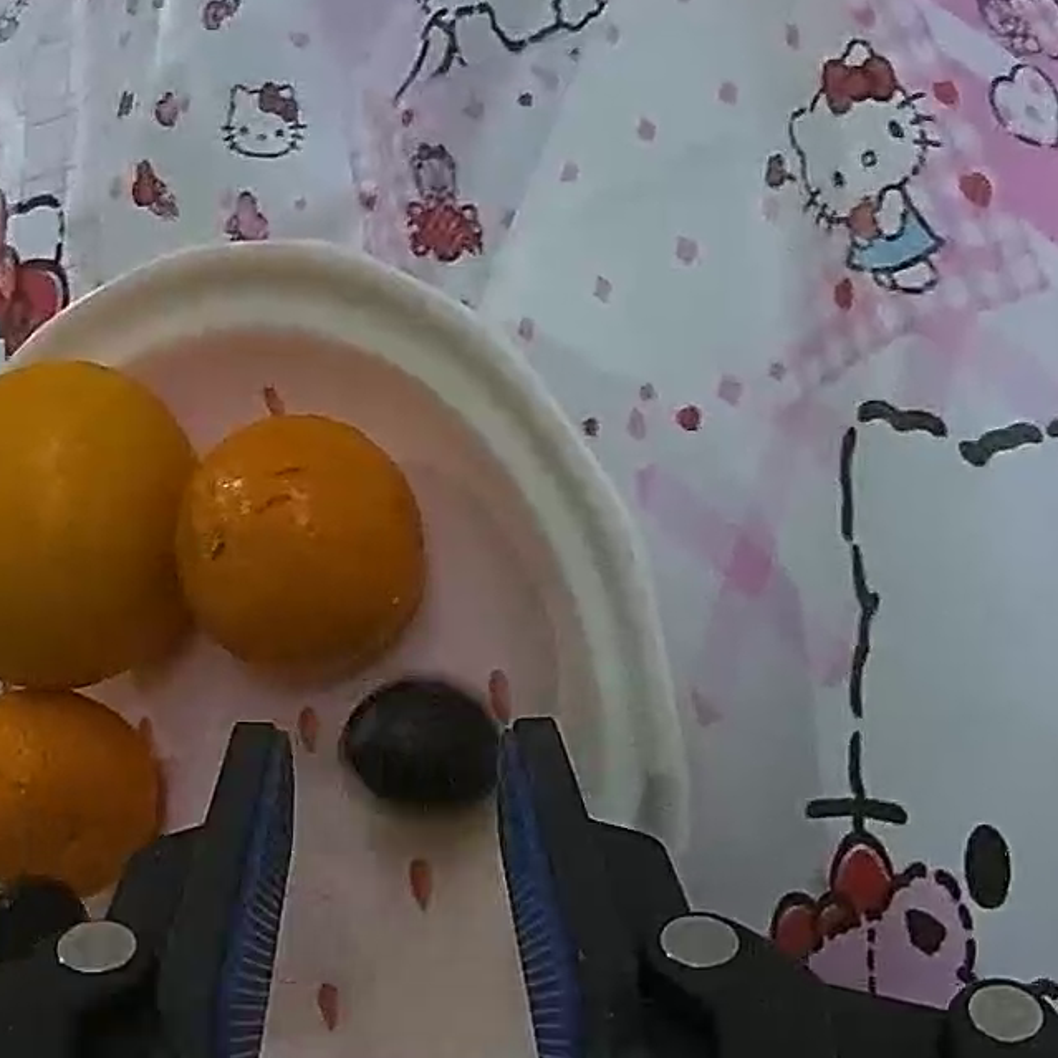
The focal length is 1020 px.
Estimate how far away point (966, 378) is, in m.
0.114
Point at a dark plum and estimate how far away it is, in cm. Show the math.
Location: (423, 745)
Opposite edges: (412, 808), (427, 678)
Apparent size = √((427 - 412)² + (808 - 678)²) = 131 px
Actual size ≈ 2.2 cm
Distance from the camera = focal length × actual size / apparent size = 1020 × 2.2 / 131 = 17.1 cm
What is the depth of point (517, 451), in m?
0.149
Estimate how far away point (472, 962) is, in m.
0.155
